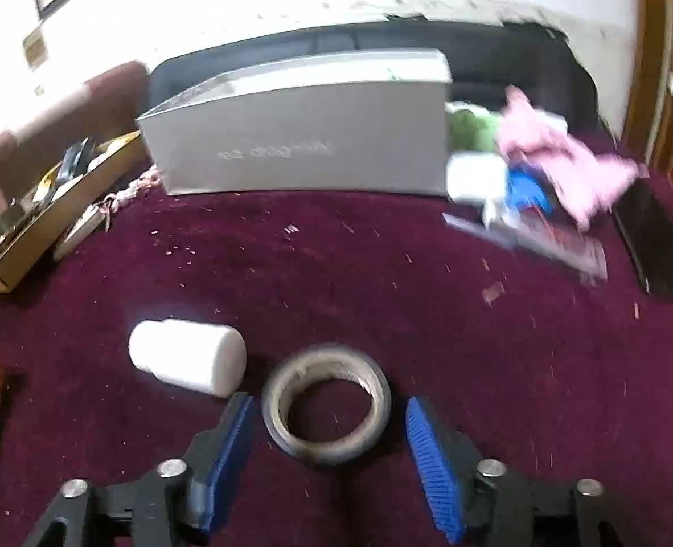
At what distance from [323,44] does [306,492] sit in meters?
1.368

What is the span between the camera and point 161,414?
0.166 metres

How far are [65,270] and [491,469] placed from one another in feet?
1.291

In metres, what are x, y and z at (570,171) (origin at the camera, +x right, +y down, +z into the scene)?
(0.199, -0.092, 0.241)

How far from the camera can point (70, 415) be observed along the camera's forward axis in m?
0.165

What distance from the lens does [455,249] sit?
0.236m

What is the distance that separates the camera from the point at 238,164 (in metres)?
0.301

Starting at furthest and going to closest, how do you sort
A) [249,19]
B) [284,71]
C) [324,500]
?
[249,19] > [284,71] > [324,500]

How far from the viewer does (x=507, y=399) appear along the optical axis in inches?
6.01

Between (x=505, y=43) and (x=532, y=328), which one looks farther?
(x=505, y=43)

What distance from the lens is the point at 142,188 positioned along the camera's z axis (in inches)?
14.25

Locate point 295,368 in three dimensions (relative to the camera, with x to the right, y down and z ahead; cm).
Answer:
(-2.0, 4.6, 16.3)

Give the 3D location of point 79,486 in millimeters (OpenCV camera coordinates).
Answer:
(-63, 50, 55)

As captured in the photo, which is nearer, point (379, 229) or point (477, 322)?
point (477, 322)

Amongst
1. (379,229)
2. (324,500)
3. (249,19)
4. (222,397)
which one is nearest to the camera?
(324,500)

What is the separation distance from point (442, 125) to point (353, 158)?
0.076 meters

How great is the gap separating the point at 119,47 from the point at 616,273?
2.189 m

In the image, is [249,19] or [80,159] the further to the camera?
[249,19]

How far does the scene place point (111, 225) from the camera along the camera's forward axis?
32.9 cm

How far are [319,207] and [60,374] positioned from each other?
24.7 cm

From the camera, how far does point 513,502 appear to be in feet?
0.190

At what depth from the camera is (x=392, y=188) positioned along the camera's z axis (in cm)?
28.4

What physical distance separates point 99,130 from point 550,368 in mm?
1726
